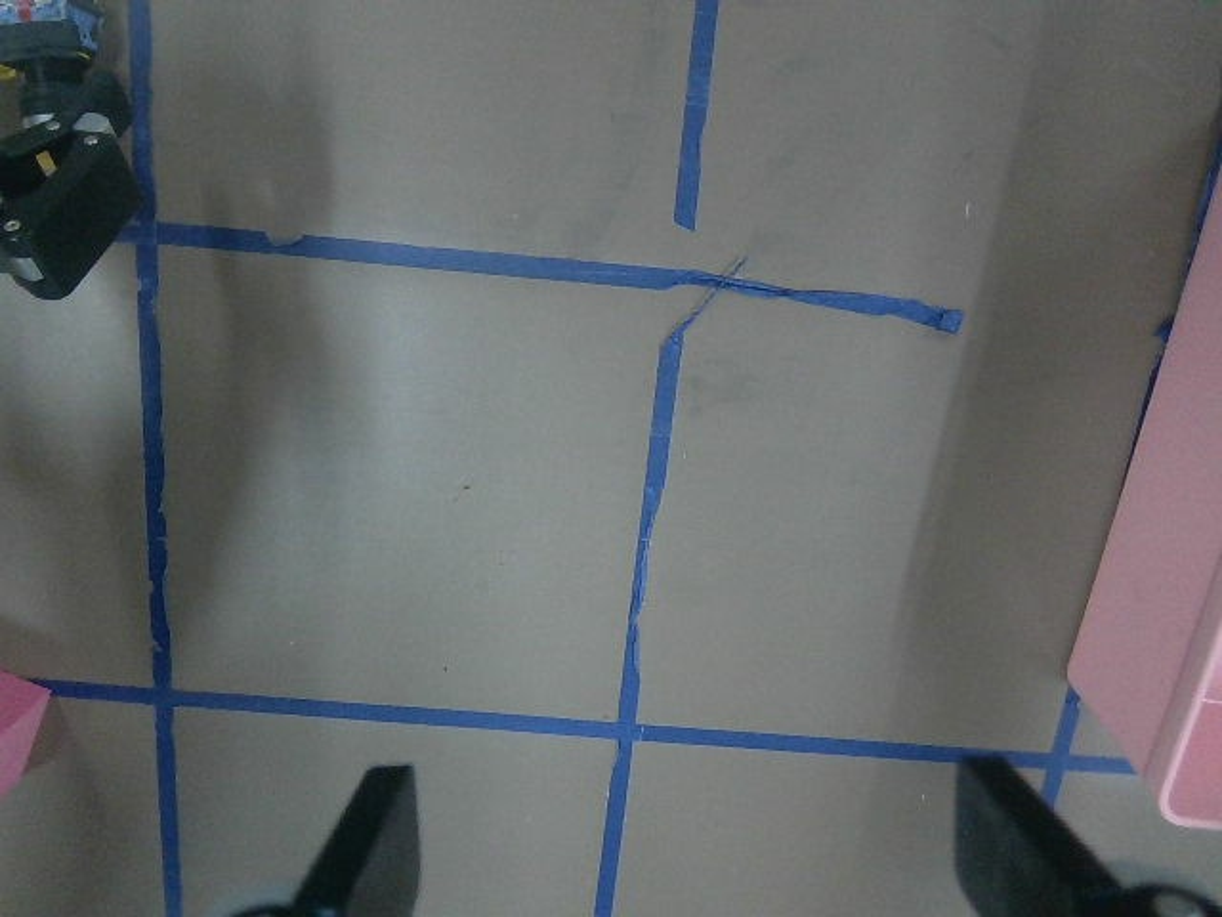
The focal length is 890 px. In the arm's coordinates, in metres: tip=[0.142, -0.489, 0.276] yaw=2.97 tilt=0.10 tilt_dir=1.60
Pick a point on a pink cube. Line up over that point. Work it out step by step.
Pink cube: at (23, 702)
Where the gripper would land: (631, 465)
Gap right in the picture: about -0.307 m
Gap up in the picture: about -0.111 m
Picture right, in the arm's axes = (cos(yaw), sin(yaw)) = (cos(2.97), sin(2.97)) = (-0.985, 0.171)
Picture up, in the arm's axes = (-sin(yaw), cos(yaw)) = (-0.171, -0.985)
Move = gap right * picture right + gap up * picture up = -0.307 * (-0.985, 0.171) + (-0.111) * (-0.171, -0.985) = (0.321, 0.057) m
New position = tip + move = (0.142, -0.489) + (0.321, 0.057) = (0.463, -0.432) m
Length of the move = sqrt(0.321^2 + 0.057^2) = 0.326 m
Lined up already (within 0.02 m)? 0.326 >= 0.02, so no
